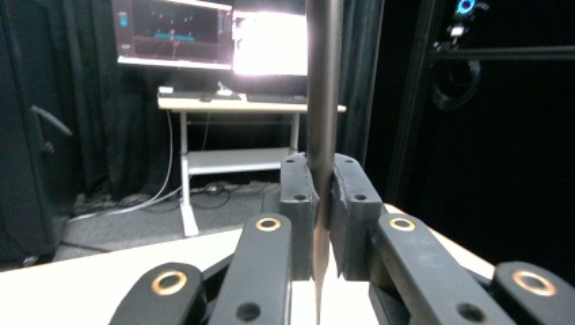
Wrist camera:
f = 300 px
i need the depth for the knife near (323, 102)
83mm
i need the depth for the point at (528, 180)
1076mm
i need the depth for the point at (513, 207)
1121mm
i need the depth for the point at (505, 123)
1156mm
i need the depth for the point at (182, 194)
1826mm
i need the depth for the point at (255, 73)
1813mm
